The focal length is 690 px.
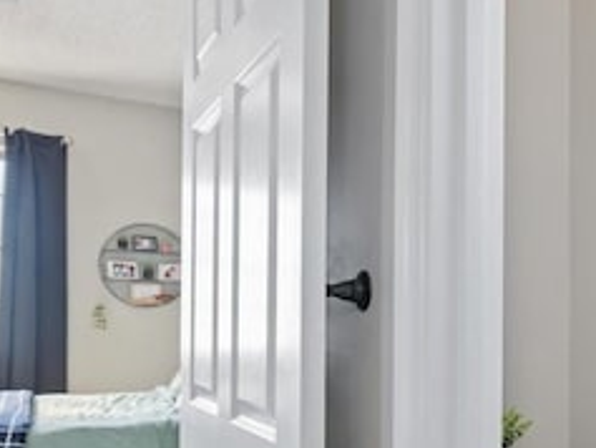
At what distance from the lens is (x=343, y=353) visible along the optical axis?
1171mm

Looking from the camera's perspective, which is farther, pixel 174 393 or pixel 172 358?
pixel 172 358

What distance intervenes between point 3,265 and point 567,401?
401cm

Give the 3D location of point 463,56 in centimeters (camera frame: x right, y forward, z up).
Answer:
(23, 95, 22)

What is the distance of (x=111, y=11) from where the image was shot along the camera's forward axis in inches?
157

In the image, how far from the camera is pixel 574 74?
214 cm

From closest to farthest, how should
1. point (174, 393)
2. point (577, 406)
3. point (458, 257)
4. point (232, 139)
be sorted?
point (458, 257)
point (232, 139)
point (577, 406)
point (174, 393)

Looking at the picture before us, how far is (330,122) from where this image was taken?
1.30 meters

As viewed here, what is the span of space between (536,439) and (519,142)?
0.91 m

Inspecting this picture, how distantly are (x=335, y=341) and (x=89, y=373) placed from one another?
14.0 ft

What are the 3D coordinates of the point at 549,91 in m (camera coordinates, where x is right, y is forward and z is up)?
(0.79, 2.14, 0.42)

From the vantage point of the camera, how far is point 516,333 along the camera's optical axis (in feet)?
6.54

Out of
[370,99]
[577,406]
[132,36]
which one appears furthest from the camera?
[132,36]

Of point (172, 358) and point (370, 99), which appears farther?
point (172, 358)

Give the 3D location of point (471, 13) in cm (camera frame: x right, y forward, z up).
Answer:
(24, 95, 28)

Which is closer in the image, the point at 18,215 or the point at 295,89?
the point at 295,89

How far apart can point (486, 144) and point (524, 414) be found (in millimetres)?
1291

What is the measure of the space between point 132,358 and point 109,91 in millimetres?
1824

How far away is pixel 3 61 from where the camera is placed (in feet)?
16.1

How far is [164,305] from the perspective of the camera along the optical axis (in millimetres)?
5395

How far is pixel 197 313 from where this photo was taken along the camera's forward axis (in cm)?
155

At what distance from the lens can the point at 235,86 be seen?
53.6 inches

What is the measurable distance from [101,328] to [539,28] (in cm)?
394
